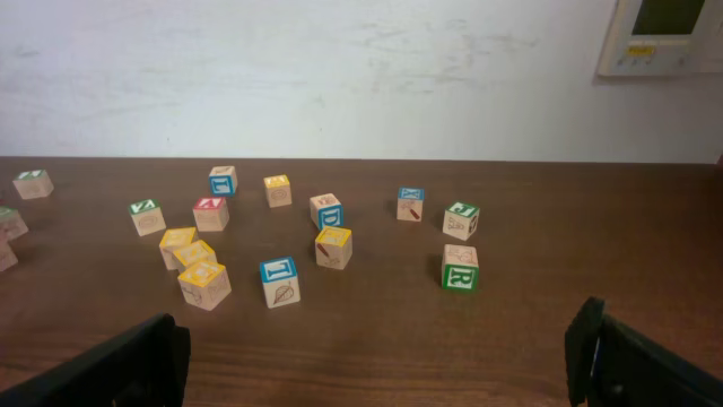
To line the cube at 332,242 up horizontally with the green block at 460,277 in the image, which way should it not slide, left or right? left
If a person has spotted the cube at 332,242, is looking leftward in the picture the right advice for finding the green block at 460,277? no
